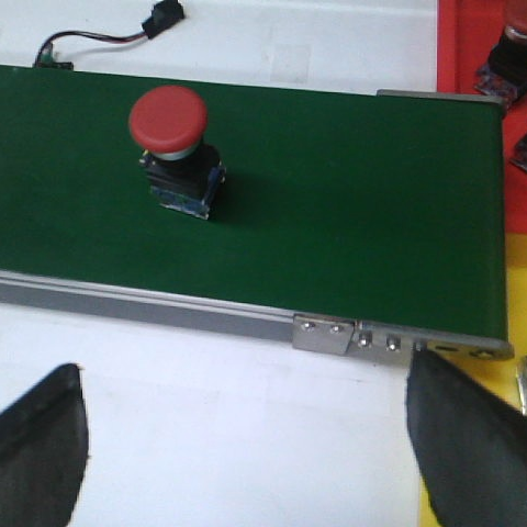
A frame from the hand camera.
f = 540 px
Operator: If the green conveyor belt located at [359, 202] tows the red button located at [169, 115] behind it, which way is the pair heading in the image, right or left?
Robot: Right
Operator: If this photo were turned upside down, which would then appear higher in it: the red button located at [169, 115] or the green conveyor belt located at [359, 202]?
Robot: The green conveyor belt
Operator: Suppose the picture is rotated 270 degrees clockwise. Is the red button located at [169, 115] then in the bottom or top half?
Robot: Bottom
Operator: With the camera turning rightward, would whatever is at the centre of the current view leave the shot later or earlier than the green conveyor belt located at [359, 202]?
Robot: Earlier
